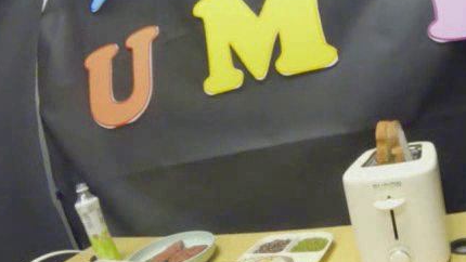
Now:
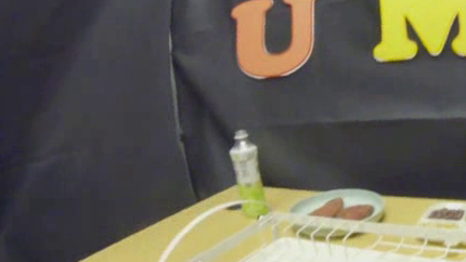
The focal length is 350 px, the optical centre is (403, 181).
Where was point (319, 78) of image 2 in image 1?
[162, 120]
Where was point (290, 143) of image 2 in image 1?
[143, 190]
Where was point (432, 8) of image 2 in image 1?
[254, 30]
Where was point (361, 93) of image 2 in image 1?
[197, 130]
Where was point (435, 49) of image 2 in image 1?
[260, 73]
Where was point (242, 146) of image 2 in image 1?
[82, 199]
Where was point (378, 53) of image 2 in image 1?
[208, 87]
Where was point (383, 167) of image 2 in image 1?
[224, 204]
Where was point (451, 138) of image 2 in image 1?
[281, 164]
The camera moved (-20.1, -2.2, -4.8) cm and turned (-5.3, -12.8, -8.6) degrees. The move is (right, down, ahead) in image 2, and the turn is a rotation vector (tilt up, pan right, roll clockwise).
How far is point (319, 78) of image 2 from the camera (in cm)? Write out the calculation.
Match in image 1: (162, 120)
Lens distortion: too large to triangulate
Depth ≈ 87.6 cm
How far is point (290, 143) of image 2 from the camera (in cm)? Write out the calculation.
Match in image 1: (143, 190)
Lens distortion: too large to triangulate
Depth ≈ 95.2 cm
